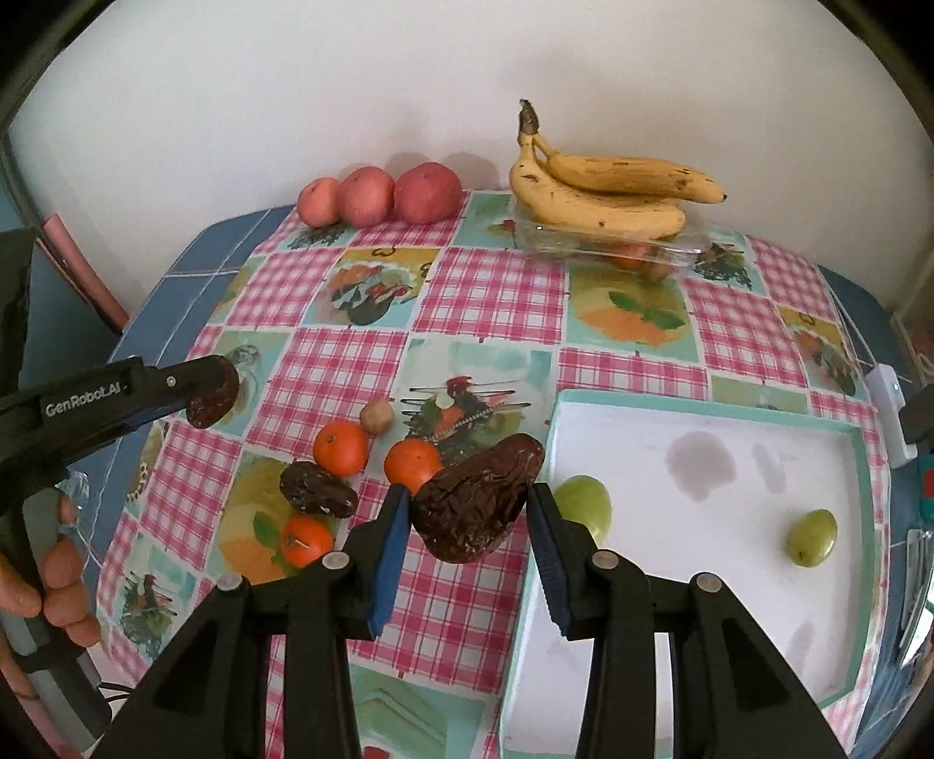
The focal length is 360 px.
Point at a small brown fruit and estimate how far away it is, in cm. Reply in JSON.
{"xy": [375, 416], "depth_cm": 24.4}
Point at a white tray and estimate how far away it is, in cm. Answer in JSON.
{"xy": [701, 409], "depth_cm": 20.9}
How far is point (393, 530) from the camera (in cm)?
9.3
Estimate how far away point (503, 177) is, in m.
0.396
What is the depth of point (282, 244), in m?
0.414
